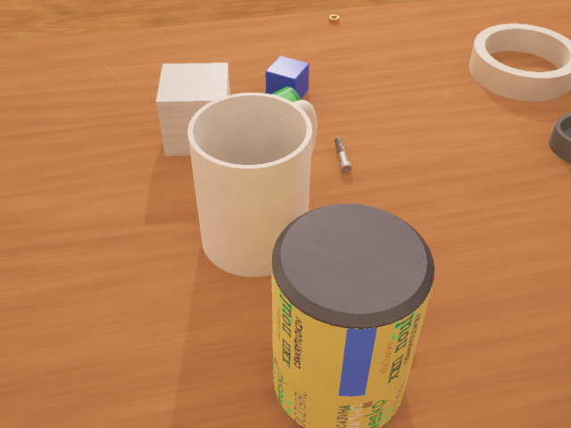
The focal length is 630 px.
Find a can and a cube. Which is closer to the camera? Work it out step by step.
Can: pixel (346, 314), depth ≈ 26.4 cm
Cube: pixel (287, 76), depth ≈ 53.8 cm
Depths: 26.4 < 53.8
Closer to the camera: can
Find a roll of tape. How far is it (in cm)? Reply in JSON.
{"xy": [518, 79], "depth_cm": 55.1}
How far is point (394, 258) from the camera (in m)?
0.28
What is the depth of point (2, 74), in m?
0.59
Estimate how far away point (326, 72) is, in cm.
59.4
